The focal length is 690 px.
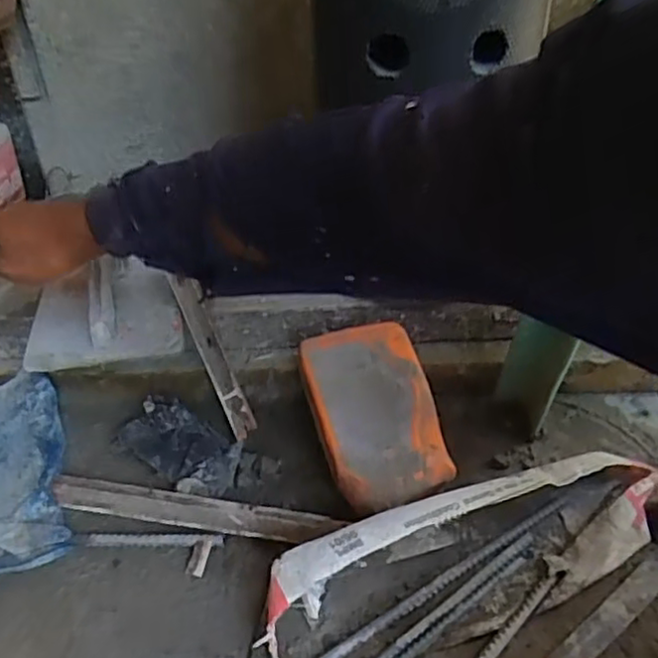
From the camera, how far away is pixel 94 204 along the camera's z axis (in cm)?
50.6

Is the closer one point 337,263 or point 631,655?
point 337,263

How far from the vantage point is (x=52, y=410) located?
27.19 inches

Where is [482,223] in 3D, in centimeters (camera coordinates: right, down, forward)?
(7.0, -4.7, 32.6)

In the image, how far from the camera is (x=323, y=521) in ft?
2.002

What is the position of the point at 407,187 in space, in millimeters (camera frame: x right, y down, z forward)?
(39, -71, 360)

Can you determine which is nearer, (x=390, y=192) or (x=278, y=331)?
(x=390, y=192)

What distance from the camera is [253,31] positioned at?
2.804 feet

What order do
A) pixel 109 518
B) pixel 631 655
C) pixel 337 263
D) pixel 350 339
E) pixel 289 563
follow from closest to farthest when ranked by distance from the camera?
pixel 337 263 < pixel 289 563 < pixel 631 655 < pixel 109 518 < pixel 350 339

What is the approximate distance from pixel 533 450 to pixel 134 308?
0.438 m

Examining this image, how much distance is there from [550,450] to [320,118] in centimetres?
45.6

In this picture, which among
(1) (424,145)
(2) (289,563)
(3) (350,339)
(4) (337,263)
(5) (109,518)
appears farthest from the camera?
(3) (350,339)

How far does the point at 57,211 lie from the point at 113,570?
0.313 meters

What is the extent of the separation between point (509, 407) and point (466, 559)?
0.196 meters

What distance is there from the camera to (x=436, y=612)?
57.0 cm

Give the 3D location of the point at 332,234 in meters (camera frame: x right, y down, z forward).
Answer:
(0.002, -0.056, 0.427)

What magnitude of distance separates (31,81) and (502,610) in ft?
2.689

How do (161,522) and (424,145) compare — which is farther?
(161,522)

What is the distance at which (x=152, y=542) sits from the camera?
61.8 cm

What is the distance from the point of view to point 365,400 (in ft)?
2.168

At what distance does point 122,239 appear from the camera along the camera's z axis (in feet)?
1.663

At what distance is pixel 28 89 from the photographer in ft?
2.939

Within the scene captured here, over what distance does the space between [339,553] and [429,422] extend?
188 millimetres
